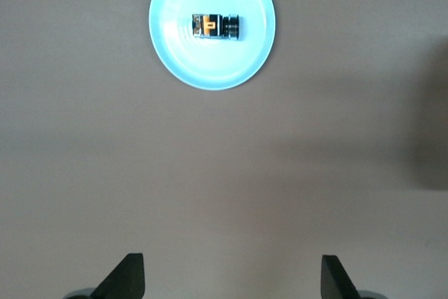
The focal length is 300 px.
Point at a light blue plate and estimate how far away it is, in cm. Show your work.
Location: (206, 64)
Opposite edges: (149, 28), (274, 28)
Span in the image = 274 - 149 = 125 px
True span ≈ 18.5 cm
Distance = focal length · true span / span in the image = 300 · 18.5 / 125 = 44.4 cm
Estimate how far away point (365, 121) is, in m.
0.499
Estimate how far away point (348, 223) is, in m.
0.561
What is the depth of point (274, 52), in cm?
46.8
